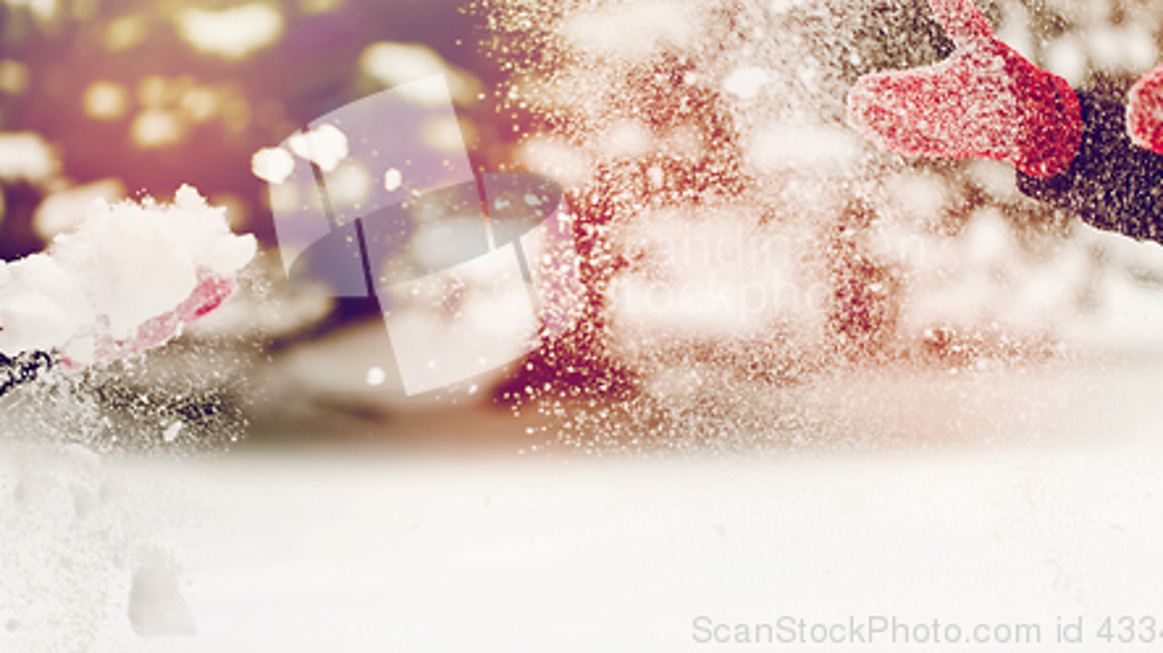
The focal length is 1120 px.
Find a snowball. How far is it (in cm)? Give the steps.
Position in the image: (116, 279)
Endpoints: (1, 323), (253, 237)
Apparent span = sqrt((253 - 1)^2 + (323 - 237)^2) = 266 px
True span: about 22.9 cm
Distance from the camera = focal length * true span / apparent span = 1120 * 22.9 / 266 = 96.4 cm
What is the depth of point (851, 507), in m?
1.049
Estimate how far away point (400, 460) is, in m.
1.023
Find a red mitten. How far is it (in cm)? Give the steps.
Position in the image: (972, 100)
Endpoints: (862, 79), (1080, 121)
Apparent span = sqrt((1080 - 862)^2 + (121 - 79)^2) = 222 px
True span: about 21.0 cm
Distance from the camera = focal length * true span / apparent span = 1120 * 21.0 / 222 = 105.9 cm
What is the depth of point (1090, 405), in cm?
111.1
